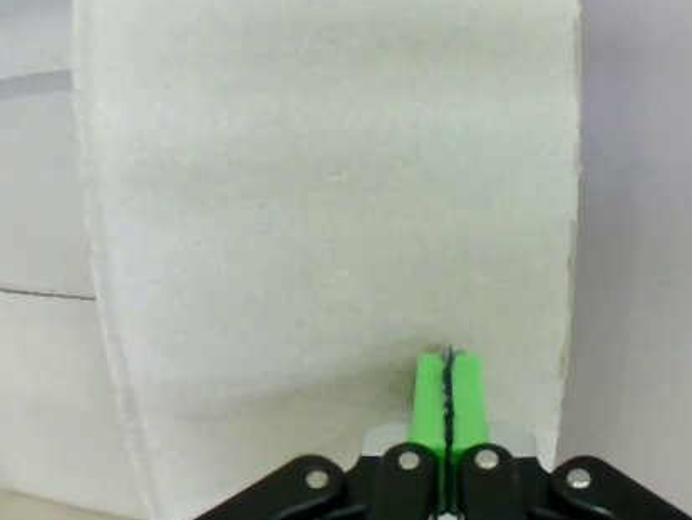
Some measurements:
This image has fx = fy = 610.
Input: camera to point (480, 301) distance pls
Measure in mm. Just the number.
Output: 131
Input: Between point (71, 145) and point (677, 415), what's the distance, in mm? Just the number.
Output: 284
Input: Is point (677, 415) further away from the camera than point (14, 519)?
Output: No
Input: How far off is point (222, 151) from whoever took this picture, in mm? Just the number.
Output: 119
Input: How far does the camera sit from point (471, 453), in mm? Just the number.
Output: 101
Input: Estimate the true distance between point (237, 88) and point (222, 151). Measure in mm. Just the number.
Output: 13
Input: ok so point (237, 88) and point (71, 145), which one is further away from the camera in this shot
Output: point (71, 145)
